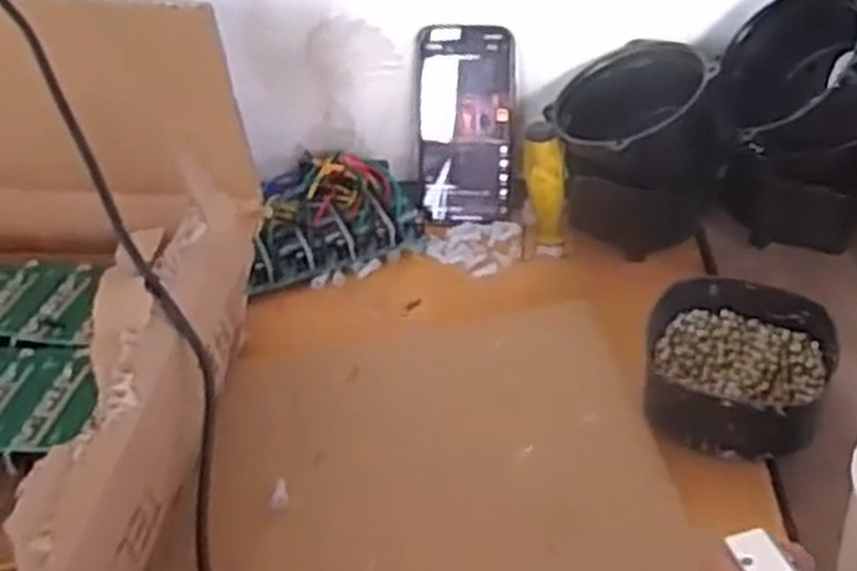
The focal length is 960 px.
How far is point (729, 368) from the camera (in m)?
0.60
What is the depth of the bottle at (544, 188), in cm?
75.9
